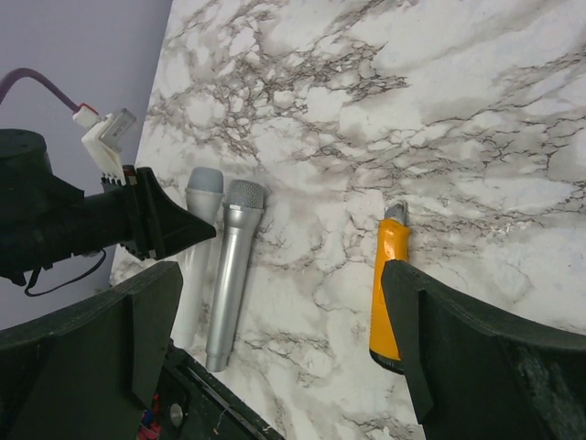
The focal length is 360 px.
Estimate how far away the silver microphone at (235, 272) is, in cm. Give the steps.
True size: about 23.1 cm
Edge pixels: (223, 369), (247, 181)
Size in the image = sqrt((247 - 223)^2 + (369 - 181)^2) = 190 px
Depth = focal length * true size / size in the image = 360 * 23.1 / 190 = 43.8 cm
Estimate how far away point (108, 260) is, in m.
0.75
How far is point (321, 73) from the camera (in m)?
0.41
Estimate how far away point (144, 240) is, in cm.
37.6
